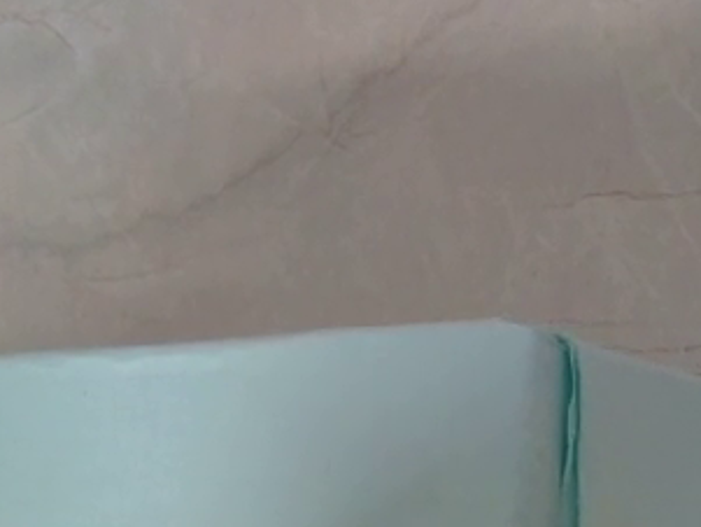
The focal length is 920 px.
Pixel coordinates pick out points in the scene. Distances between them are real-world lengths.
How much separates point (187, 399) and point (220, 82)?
6.82 inches

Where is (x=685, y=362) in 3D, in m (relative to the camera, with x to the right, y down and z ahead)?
(0.065, 0.019, 0.171)

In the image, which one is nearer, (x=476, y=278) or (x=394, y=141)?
(x=476, y=278)

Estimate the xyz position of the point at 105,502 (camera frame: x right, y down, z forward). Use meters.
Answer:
(-0.030, 0.029, 0.113)

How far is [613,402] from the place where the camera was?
0.091 metres

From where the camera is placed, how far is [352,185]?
231mm

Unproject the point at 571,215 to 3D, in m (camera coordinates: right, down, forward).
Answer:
(0.047, -0.010, 0.192)

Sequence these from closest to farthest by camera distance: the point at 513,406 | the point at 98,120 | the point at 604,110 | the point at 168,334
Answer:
the point at 513,406, the point at 604,110, the point at 168,334, the point at 98,120

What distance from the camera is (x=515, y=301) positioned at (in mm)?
197

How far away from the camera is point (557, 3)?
204 mm

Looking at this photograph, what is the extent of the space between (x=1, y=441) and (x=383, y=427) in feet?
0.214

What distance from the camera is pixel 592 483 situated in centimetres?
8.6

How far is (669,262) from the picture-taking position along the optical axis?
177 millimetres

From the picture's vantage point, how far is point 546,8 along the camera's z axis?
206 millimetres

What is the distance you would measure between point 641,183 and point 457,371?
0.367ft

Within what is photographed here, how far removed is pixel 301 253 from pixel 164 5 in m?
0.101

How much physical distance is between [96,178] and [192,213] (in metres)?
0.047

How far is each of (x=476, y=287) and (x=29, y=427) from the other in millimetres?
106

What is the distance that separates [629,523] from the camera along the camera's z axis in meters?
0.092

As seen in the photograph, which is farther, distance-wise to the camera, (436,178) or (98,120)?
(98,120)

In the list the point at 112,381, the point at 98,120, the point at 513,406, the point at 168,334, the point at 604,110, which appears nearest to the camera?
the point at 513,406

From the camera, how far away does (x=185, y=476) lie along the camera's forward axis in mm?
106

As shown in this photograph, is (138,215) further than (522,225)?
Yes
